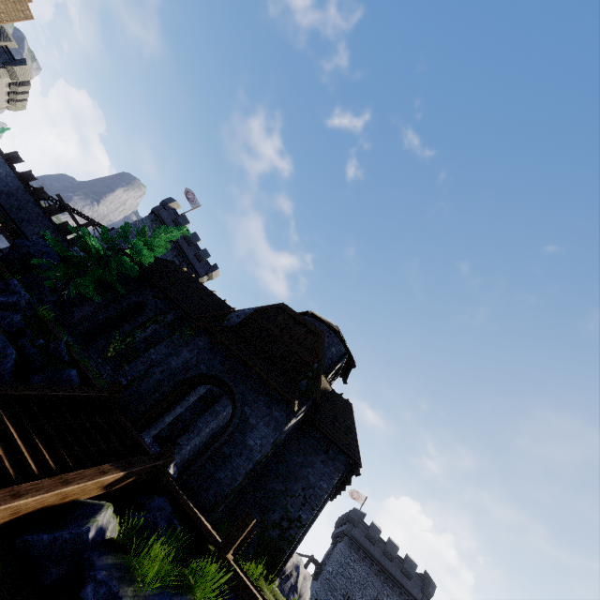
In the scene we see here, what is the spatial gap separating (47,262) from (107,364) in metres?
6.23

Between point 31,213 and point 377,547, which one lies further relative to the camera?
point 377,547

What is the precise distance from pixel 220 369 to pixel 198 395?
3.91 m

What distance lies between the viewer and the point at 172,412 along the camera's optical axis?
605 inches

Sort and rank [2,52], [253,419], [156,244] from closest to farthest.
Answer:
1. [253,419]
2. [156,244]
3. [2,52]

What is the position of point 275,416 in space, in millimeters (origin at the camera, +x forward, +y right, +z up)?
(12617, -1045, -4909)

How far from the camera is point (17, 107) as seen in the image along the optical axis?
37844mm

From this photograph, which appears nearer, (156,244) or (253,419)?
(253,419)

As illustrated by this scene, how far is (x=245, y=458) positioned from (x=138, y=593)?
19.9ft

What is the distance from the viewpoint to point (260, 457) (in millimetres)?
11578

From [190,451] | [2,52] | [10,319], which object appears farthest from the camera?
[2,52]

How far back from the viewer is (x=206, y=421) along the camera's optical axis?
20.2 meters

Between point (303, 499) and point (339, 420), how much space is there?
13.9 feet

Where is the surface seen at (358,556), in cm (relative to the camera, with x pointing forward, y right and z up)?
(3725, 728, -3184)

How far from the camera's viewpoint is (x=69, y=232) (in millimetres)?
36812

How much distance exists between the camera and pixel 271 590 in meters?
10.9

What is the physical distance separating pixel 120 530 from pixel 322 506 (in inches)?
379

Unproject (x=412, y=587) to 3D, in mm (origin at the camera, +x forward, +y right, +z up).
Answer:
(35438, 13234, -33942)

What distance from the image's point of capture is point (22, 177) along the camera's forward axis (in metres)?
32.7

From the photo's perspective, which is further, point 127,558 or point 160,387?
point 160,387

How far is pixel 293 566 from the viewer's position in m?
18.1

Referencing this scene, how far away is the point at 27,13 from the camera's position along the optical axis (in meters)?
17.7

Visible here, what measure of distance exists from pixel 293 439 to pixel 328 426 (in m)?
1.88
